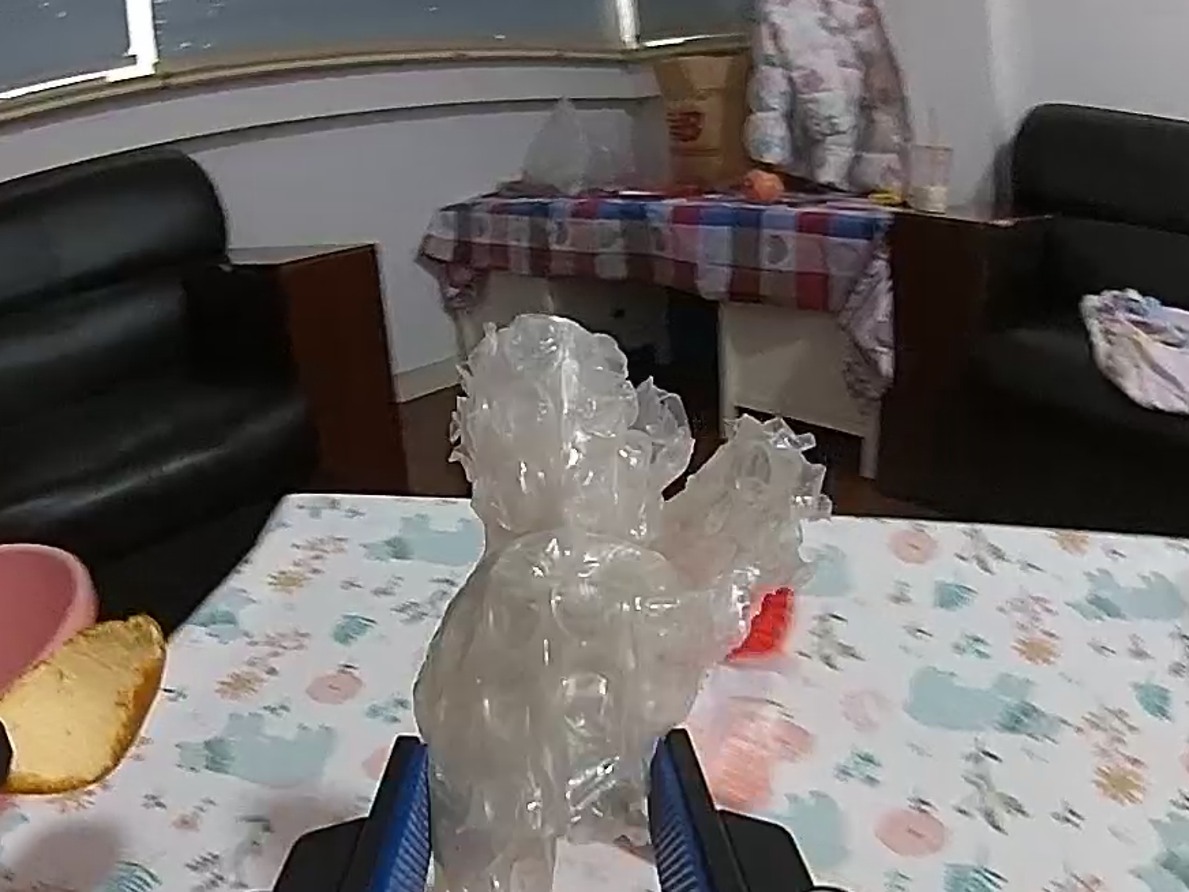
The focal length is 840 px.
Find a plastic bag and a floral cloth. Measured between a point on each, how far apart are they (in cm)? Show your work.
Plastic bag: at (603, 599), depth: about 12.0 cm
Floral cloth: at (1012, 734), depth: about 27.4 cm
Difference in the image plane: about 17.7 cm
Depth difference = 27.4 - 12.0 = 15.4 cm
Total distance = sqrt(difference in the image plane^2 + depth difference^2) = sqrt(17.7^2 + 15.4^2) = 23.5 cm
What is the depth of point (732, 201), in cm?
166.7
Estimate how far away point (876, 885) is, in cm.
22.7
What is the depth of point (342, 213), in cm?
198.4
